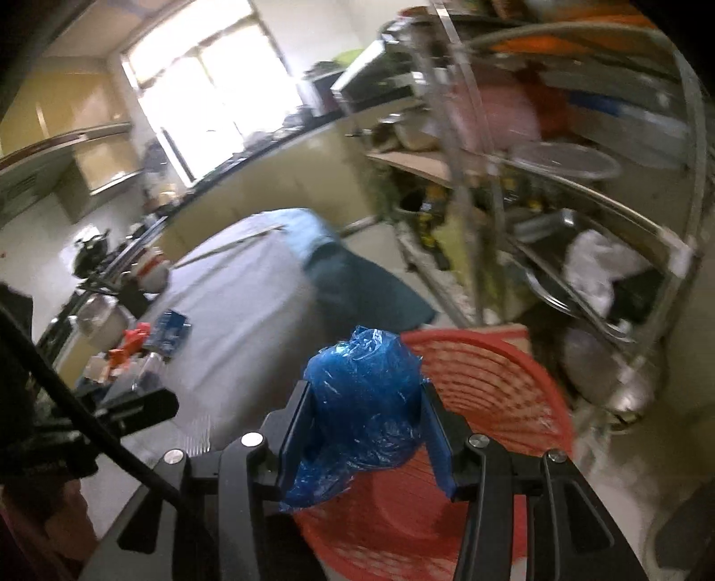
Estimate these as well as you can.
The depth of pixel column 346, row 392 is 107 mm.
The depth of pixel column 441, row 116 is 334 mm.
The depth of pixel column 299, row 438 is 88 mm.
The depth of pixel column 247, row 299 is 355 mm.
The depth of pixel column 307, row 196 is 1528 mm.
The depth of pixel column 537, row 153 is 292 mm.
